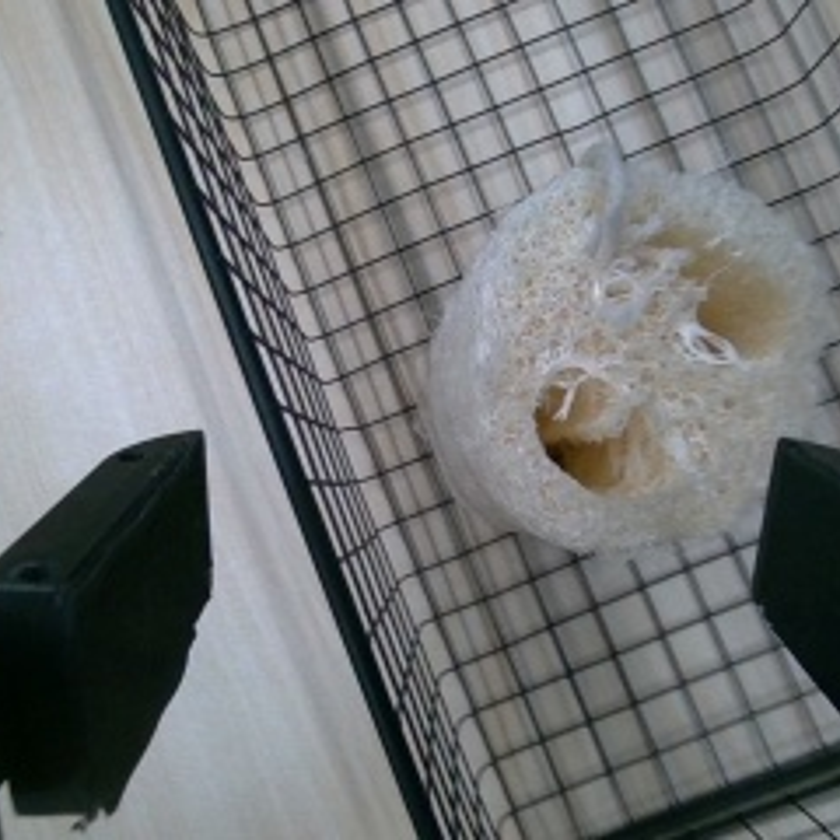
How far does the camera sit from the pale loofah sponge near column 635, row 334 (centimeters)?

Approx. 11.8 centimeters

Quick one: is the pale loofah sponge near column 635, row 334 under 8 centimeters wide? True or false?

True

